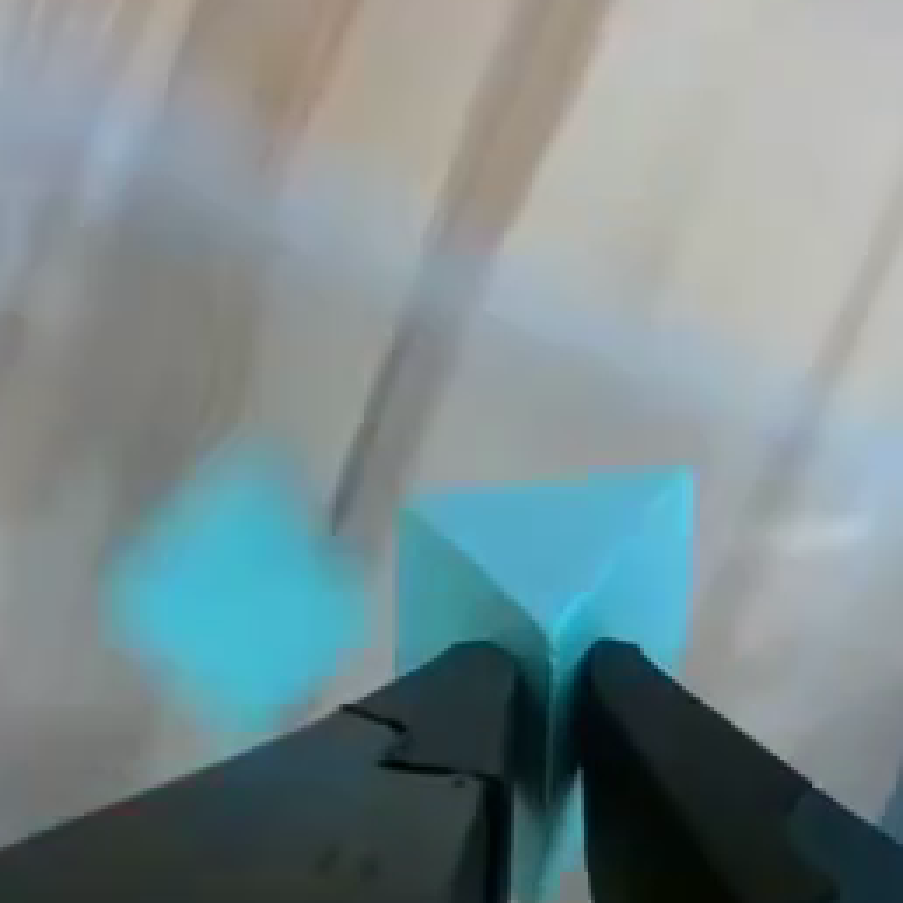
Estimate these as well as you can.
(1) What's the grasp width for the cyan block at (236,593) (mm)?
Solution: Probably around 45mm.
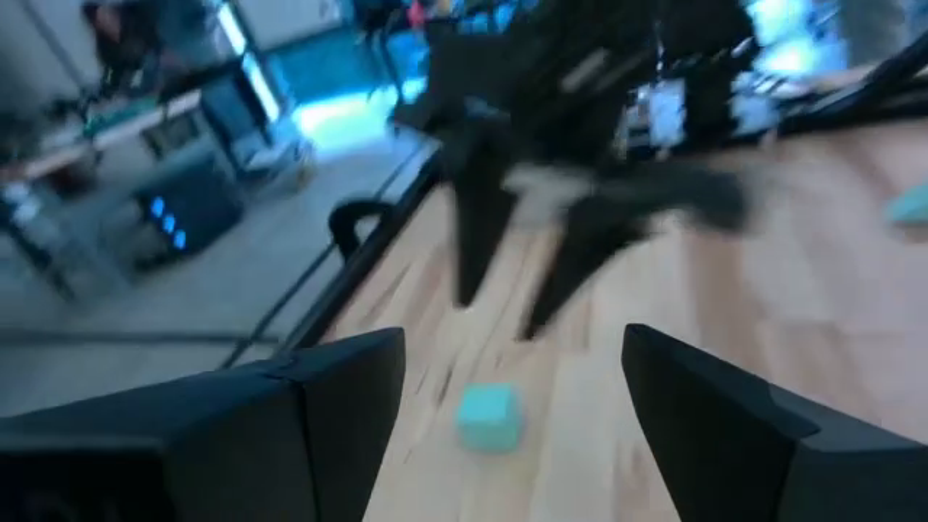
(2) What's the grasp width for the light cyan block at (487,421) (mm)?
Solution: Probably around 41mm.
